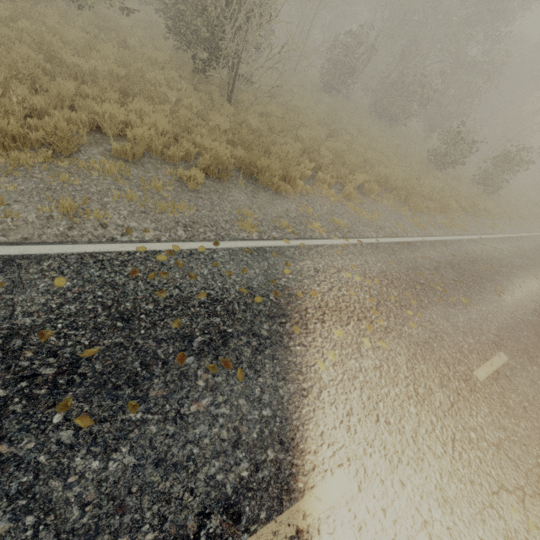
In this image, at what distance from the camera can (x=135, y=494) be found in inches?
84.0

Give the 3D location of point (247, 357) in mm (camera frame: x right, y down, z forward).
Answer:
(-276, 1078, 3334)

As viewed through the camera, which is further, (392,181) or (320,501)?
(392,181)

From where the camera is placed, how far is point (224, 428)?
8.86 feet

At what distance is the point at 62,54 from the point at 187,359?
898 cm

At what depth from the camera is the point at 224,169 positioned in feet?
20.8

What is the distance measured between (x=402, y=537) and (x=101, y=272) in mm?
4377

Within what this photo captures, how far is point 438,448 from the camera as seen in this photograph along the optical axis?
138 inches

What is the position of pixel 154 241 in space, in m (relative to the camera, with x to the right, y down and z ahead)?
(-1.80, -0.44, 4.22)

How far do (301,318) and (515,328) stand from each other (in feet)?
20.1

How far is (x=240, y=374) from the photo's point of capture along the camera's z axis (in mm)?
3131

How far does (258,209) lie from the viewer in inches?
247

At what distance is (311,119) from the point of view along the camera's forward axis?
14.2 meters

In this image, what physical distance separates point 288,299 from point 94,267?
9.00 ft

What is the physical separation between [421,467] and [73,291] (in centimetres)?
458

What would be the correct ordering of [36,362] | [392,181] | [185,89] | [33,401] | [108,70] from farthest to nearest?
[392,181] > [185,89] > [108,70] > [36,362] > [33,401]

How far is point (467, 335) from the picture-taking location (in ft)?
18.4

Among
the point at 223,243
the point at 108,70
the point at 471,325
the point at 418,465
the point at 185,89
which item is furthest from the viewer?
the point at 185,89

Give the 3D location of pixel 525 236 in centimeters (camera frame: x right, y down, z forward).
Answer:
(1414, -185, 1496)

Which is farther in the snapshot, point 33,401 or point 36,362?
point 36,362

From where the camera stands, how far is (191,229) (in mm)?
4855

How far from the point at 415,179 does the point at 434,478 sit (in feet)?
47.1

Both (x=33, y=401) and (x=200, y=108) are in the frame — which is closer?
(x=33, y=401)
